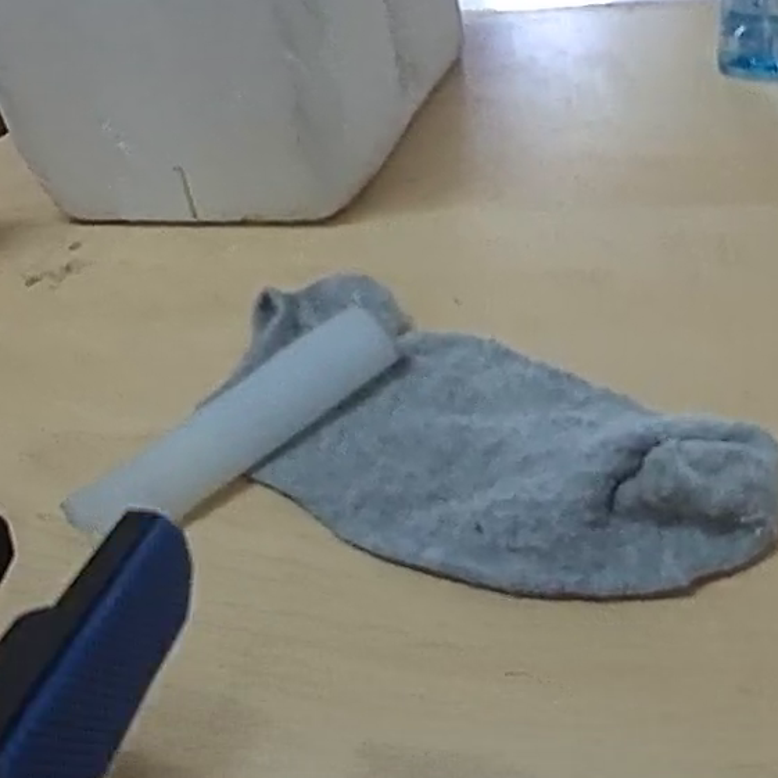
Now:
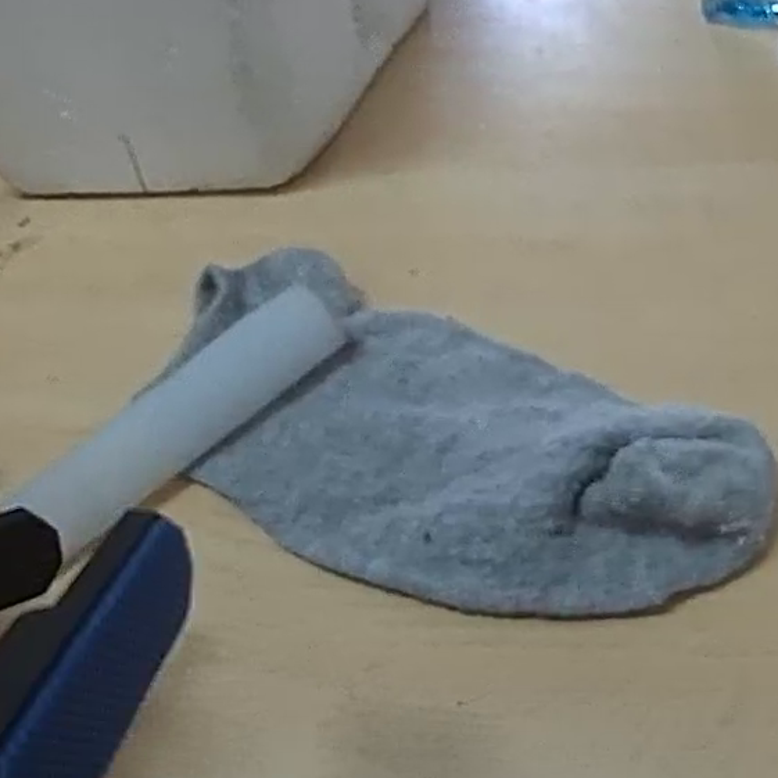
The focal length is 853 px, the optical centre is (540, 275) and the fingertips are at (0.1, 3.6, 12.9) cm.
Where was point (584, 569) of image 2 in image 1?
[619, 556]
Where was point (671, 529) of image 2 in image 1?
[696, 520]
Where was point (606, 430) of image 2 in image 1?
[638, 434]
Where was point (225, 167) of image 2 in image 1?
[277, 199]
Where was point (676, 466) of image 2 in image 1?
[701, 463]
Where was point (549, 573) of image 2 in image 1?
[588, 559]
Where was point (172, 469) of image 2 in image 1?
[234, 471]
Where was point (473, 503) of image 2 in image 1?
[519, 499]
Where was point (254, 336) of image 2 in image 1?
[312, 353]
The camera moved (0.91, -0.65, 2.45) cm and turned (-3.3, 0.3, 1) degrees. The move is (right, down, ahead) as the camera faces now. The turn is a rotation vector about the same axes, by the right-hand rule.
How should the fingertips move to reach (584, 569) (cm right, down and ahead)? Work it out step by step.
Same point in image 1: (619, 556)
Lens distortion: small
Corrected for the turn = (619, 556) rotated by (3.3, -0.3, -1) degrees = (618, 501)
Disparity in y = 501 - 569 = -68 px
Pixels from centre = 501 - 275 = 226 px
Depth = (focal length * move down - pixels from centre * move ahead) / disparity = (853 * (-0.65) - 226 * 2.45) / (-68) = (-554.45 - 553.7) / (-68) = -1108.15 / (-68) = 16.3 cm
Right of the camera ~ 0.9 cm
Down from the camera ~ 5.9 cm
Offset = (right, down, depth) - fingertips = (0.9, 5.9, 16.3) - (0.1, 3.6, 12.9) = (0.8, 2.3, 3.4) cm
Is that point where the fingertips would close? no
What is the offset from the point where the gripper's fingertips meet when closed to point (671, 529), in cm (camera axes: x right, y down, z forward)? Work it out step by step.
Same point in image 1: (696, 520)
Lens distortion: small
Corrected for the turn = (696, 520) rotated by (3.3, -0.3, -1) degrees = (693, 465)
Disparity in y = 465 - 529 = -64 px
Pixels from centre = 465 - 275 = 190 px
Depth = (focal length * move down - pixels from centre * move ahead) / disparity = (853 * (-0.65) - 190 * 2.45) / (-64) = (-554.45 - 465.5) / (-64) = -1019.95 / (-64) = 15.9 cm
Right of the camera ~ 2.5 cm
Down from the camera ~ 4.9 cm
Offset = (right, down, depth) - fingertips = (2.5, 4.9, 15.9) - (0.1, 3.6, 12.9) = (2.4, 1.3, 3.0) cm
Is that point where the fingertips would close? no
